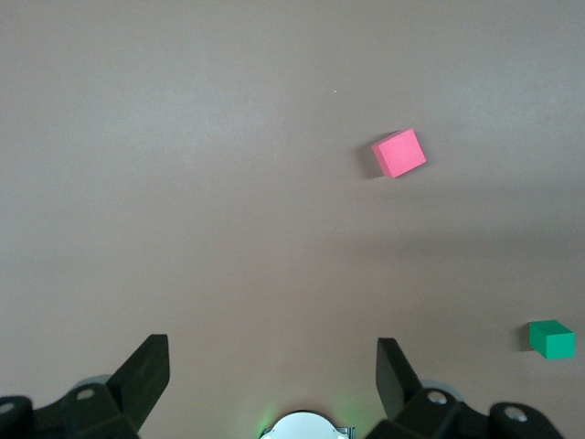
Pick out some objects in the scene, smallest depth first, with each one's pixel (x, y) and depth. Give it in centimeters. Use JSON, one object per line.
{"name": "pink cube", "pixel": [399, 153], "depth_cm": 56.6}
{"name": "green cube", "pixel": [550, 338], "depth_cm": 63.5}

